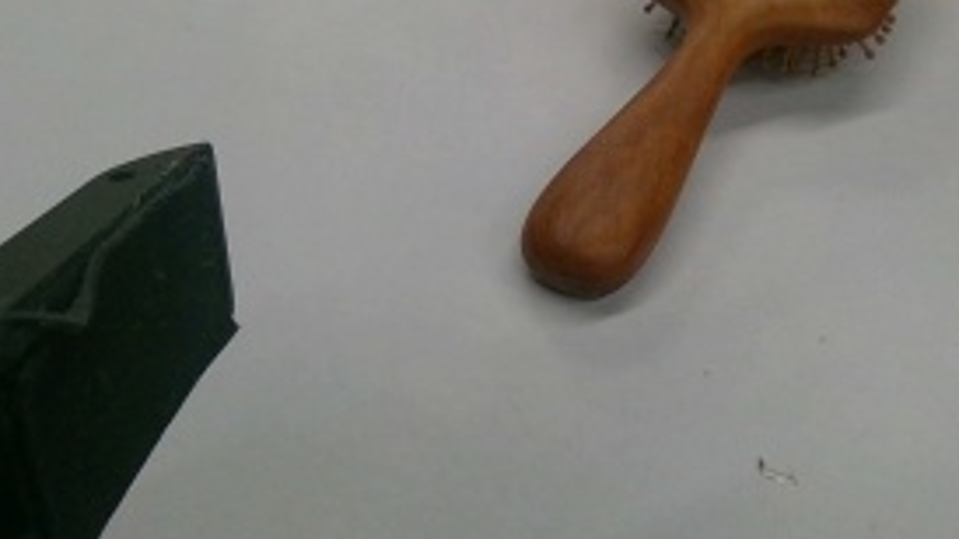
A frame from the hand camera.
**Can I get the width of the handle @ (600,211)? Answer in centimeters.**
2.6 centimeters

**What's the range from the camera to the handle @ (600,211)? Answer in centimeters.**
18.2 centimeters

